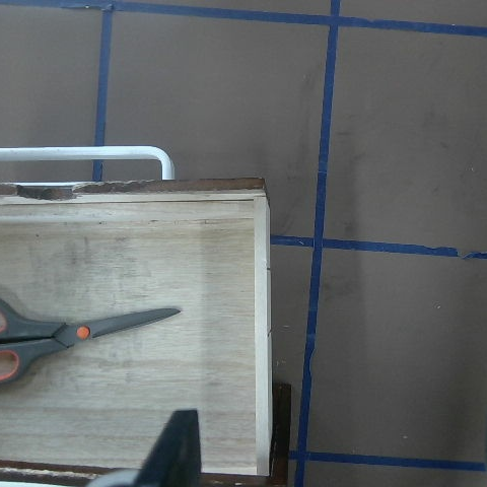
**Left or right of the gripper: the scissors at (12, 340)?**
left

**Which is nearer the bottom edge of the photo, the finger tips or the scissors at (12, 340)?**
the finger tips

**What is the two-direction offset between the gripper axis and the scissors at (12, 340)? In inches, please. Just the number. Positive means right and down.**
-9.9, 1.6

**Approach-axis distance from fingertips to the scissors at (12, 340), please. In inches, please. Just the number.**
8.7

